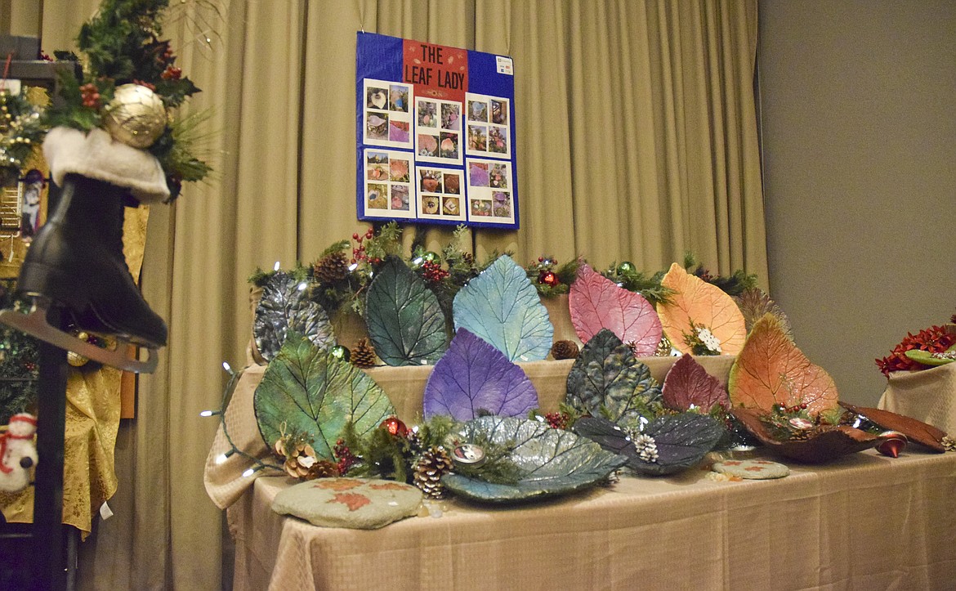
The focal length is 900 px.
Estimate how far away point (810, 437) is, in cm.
196.9
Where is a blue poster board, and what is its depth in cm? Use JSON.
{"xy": [434, 134], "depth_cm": 318.4}
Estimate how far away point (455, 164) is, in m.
3.212
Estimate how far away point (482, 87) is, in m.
3.286
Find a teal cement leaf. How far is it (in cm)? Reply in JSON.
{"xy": [315, 397], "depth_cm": 190.2}
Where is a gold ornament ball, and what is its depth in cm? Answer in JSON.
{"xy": [135, 116], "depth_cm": 134.6}
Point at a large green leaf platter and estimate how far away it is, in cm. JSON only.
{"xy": [533, 461], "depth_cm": 184.3}
